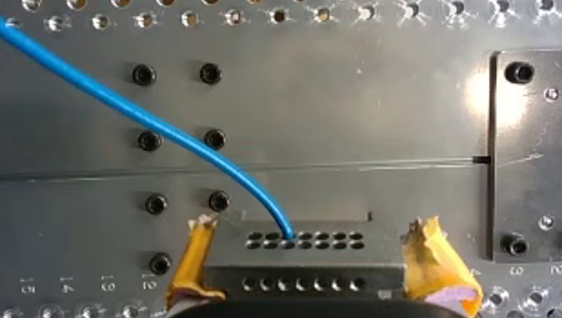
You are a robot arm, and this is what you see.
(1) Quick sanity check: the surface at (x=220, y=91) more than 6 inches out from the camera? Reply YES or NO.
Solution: YES.
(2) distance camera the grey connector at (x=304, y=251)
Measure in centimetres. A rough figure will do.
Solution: Approximately 11 centimetres.
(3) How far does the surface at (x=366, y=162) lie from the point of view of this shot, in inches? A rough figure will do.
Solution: Approximately 10 inches.
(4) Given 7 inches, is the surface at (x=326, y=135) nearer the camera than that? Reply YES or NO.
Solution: NO.
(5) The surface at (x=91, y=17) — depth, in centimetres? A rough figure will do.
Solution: Approximately 25 centimetres.
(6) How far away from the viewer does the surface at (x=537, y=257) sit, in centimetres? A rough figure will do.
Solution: Approximately 26 centimetres.
